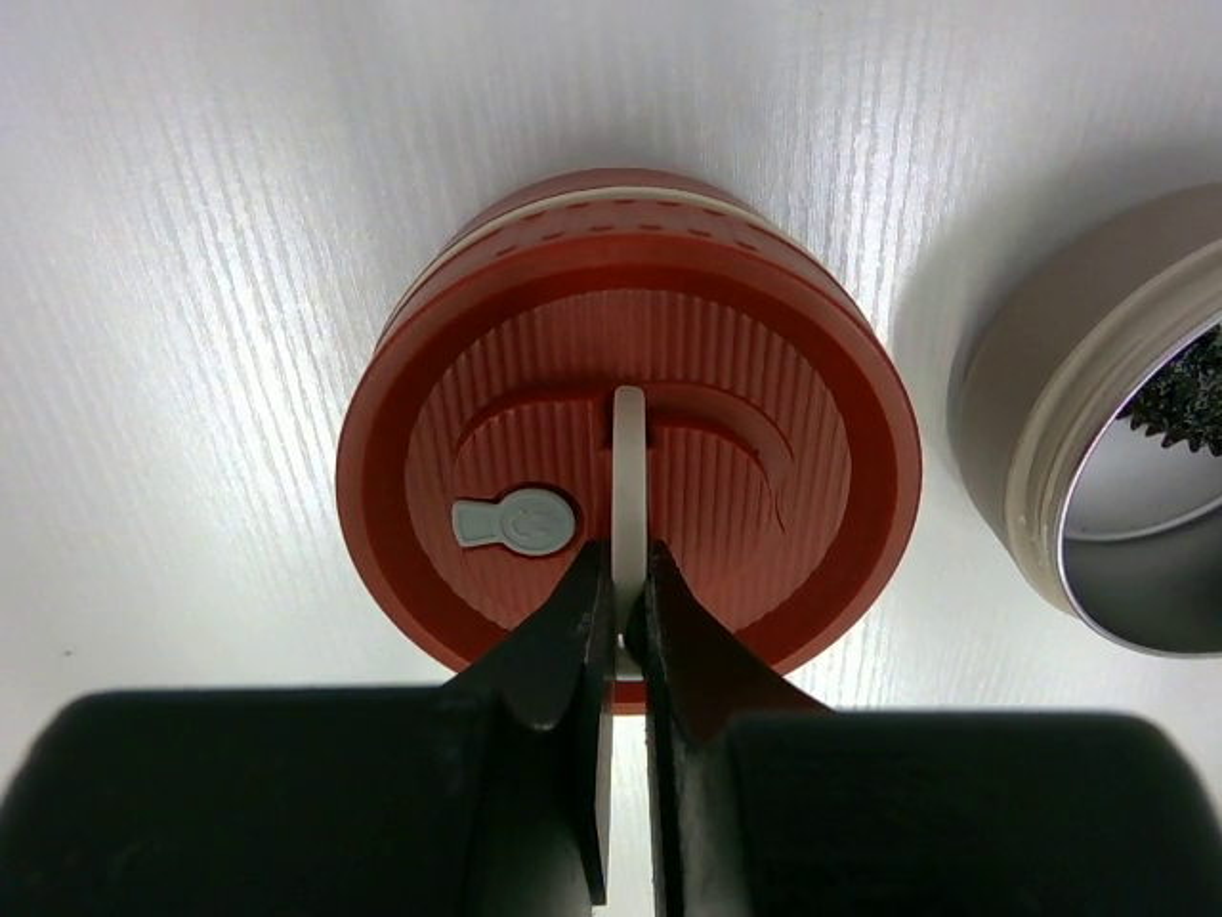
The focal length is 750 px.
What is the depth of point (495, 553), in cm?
14.9
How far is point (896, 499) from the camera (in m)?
0.144
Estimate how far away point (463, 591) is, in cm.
15.6
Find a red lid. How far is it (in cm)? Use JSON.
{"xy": [600, 281], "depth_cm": 12.2}
